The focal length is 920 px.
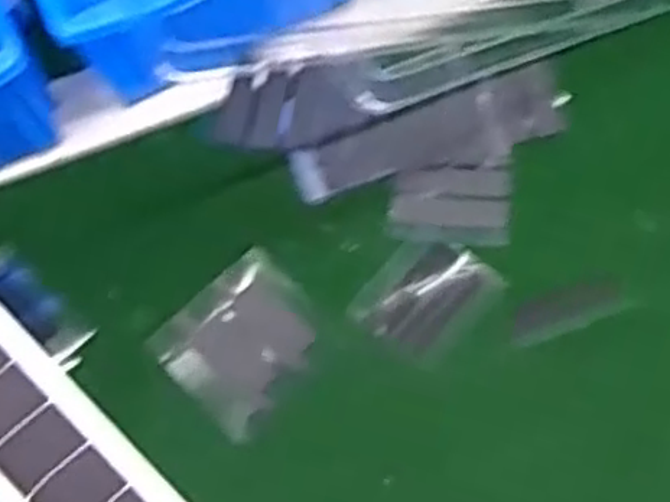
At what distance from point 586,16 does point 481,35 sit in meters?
0.05

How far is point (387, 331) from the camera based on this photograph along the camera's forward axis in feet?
1.24

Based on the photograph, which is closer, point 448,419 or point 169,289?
point 448,419

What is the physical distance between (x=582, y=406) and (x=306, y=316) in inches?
4.62

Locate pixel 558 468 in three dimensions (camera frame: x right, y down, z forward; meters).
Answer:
(0.087, 0.084, 0.344)

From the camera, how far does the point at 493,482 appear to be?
346mm

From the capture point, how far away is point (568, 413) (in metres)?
0.35

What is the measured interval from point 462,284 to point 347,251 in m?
0.05

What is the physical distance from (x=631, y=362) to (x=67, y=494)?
229 millimetres

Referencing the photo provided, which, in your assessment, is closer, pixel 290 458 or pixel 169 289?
pixel 290 458

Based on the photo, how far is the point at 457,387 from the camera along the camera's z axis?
1.193 ft

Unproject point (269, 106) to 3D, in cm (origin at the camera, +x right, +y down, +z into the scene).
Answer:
(-2.8, -6.3, 42.8)

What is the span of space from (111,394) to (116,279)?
2.04 inches

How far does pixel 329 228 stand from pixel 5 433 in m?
0.16

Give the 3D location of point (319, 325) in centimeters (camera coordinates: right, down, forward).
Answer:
(-0.5, 3.1, 37.9)

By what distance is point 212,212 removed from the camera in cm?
41.1

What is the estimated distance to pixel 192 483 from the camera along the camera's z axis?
35.9cm

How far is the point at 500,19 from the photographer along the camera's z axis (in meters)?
0.43

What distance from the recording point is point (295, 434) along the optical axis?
0.36m

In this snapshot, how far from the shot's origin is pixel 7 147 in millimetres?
423
